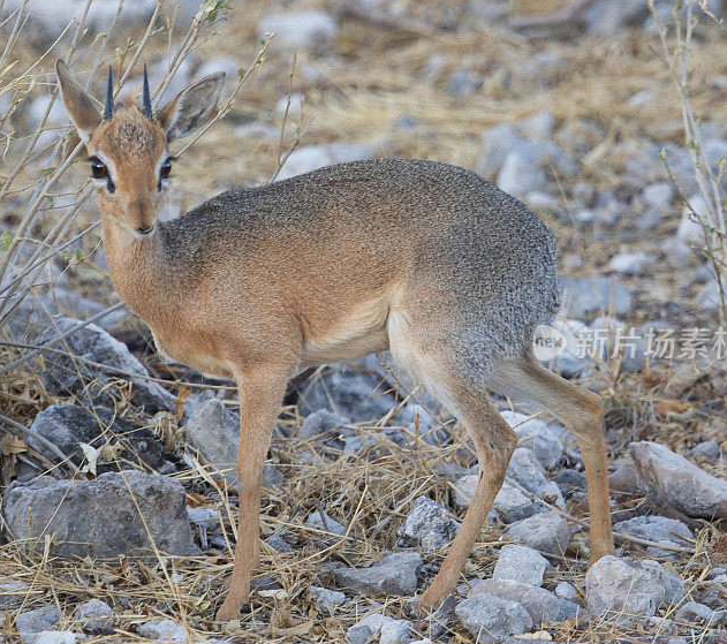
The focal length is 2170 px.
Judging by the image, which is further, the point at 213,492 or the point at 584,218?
the point at 584,218

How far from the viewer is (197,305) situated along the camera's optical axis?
9.15 meters

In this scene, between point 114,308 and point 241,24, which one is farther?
point 241,24

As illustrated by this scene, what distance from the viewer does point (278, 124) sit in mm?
20680

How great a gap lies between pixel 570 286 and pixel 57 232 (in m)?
5.06

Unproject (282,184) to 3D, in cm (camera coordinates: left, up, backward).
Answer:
(36, 61, -974)

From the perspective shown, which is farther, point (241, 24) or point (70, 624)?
point (241, 24)

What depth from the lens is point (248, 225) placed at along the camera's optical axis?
31.1 ft

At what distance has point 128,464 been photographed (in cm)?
1026

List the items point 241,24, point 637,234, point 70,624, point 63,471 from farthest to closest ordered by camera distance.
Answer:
point 241,24, point 637,234, point 63,471, point 70,624

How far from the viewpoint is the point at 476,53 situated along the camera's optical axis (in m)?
22.8

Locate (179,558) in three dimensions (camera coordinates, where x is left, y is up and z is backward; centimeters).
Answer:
(78, -100, -917)

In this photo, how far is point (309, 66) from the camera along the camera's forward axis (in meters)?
22.7

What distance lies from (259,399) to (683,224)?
8.08 m

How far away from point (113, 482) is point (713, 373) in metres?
4.81

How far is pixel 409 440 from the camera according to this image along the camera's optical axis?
1148 cm

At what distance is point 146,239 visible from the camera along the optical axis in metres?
9.12

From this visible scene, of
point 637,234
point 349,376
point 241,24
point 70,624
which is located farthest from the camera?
point 241,24

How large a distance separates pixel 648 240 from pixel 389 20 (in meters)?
8.11

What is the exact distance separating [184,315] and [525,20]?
1505 cm

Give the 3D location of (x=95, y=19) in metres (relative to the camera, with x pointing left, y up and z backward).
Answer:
(2.96, 3.34, -23.94)

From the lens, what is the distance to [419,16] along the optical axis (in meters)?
25.0

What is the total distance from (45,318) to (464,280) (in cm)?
389
